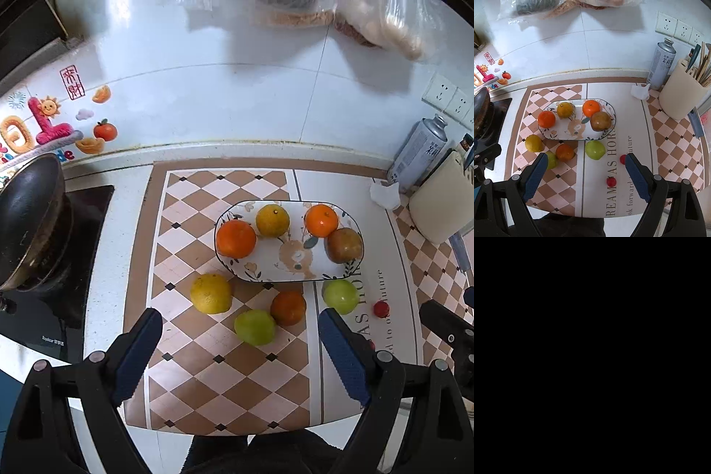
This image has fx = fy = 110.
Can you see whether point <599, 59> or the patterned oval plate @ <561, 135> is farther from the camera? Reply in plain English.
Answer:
Point <599, 59>, I'd say.
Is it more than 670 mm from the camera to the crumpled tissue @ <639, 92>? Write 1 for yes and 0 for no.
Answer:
0
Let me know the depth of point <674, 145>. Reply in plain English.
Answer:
It's about 323 mm away.
